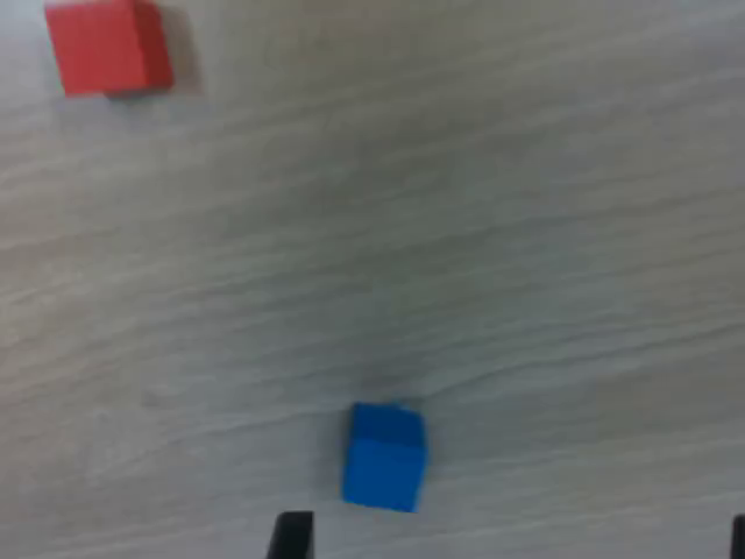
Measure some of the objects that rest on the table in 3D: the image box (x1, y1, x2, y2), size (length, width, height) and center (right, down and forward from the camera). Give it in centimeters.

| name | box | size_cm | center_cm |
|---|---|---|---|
| blue cube | [342, 403, 427, 512] | [2.6, 2.4, 3.0] | [0.4, 6.0, 24.9] |

